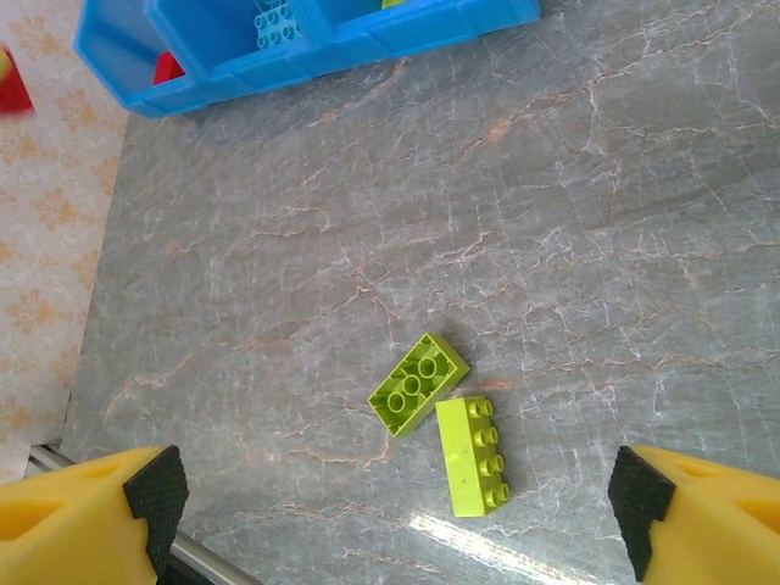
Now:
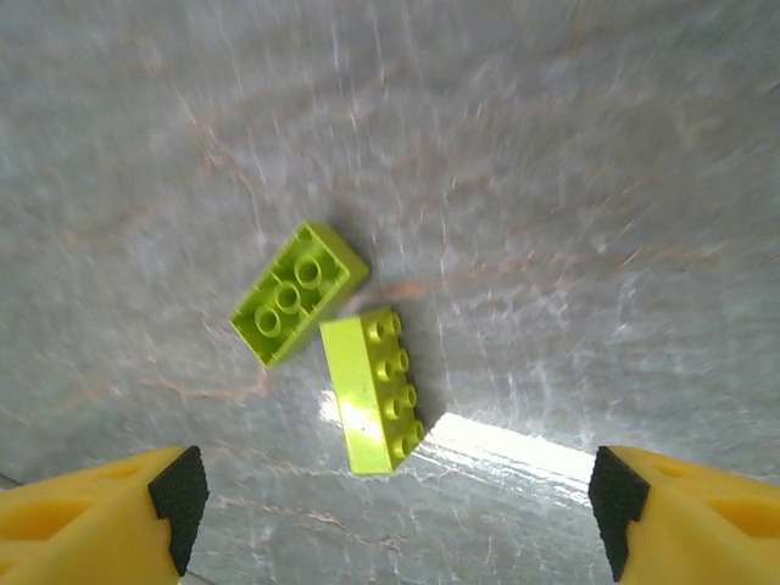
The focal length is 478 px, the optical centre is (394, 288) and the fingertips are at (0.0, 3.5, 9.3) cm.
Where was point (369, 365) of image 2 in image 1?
[470, 432]
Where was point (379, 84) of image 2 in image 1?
[479, 243]
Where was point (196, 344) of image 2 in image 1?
[337, 421]
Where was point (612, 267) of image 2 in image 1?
[647, 369]
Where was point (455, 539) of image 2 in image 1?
out of view
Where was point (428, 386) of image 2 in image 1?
[512, 456]
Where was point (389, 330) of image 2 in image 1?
[484, 411]
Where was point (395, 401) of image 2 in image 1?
[488, 462]
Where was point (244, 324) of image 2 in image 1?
[378, 404]
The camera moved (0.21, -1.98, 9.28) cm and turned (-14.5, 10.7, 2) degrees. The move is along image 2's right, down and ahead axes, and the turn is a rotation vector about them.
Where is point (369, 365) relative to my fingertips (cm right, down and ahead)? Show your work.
Same point in image 1: (470, 432)
Lens distortion: small
Corrected for the turn = (470, 432) rotated by (14.5, -10.7, -2) degrees = (381, 305)
Parallax in y = 305 - 365 = -60 px
Pixels from centre = 305 - 288 = 17 px
Depth = (focal length * move down - pixels from centre * move ahead) / parallax = (478 * (-1.98) - 17 * 9.28) / (-60) = (-946.44 - 157.76) / (-60) = -1104.2 / (-60) = 18.4 cm
Right of the camera = (x - centre x) * depth / focal length = (369 - 394) * 18.4 / 478 = -1.0 cm
Down from the camera = (y - centre y) * depth / focal length = (365 - 288) * 18.4 / 478 = 3.0 cm
Offset = (right, down, depth) - fingertips = (-1.0, 3.0, 18.4) - (0.0, 3.5, 9.3) = (-1.0, -0.5, 9.1) cm
If I closed now, would that point be between the fingertips? no
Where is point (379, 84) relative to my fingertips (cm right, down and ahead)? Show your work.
Same point in image 1: (479, 243)
Lens distortion: small
Corrected for the turn = (479, 243) rotated by (14.5, -10.7, -2) degrees = (387, 115)
Parallax in y = 115 - 84 = 31 px
Pixels from centre = 115 - 288 = -173 px
Depth = (focal length * move down - pixels from centre * move ahead) / parallax = (478 * (-1.98) - (-173) * 9.28) / 31 = (-946.44 - (-1605.44)) / 31 = 659 / 31 = 21.3 cm
Right of the camera = (x - centre x) * depth / focal length = (379 - 394) * 21.3 / 478 = -0.7 cm
Down from the camera = (y - centre y) * depth / focal length = (84 - 288) * 21.3 / 478 = -9.1 cm
Offset = (right, down, depth) - fingertips = (-0.7, -9.1, 21.3) - (0.0, 3.5, 9.3) = (-0.7, -12.6, 12.0) cm
If I closed now, would that point be between the fingertips? no
